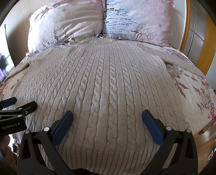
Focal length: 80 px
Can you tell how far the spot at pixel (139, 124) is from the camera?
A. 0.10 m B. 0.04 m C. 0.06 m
A
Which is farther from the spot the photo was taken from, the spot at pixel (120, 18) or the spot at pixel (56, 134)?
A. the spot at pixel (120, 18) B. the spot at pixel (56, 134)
A
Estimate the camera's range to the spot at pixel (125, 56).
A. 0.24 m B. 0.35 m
A
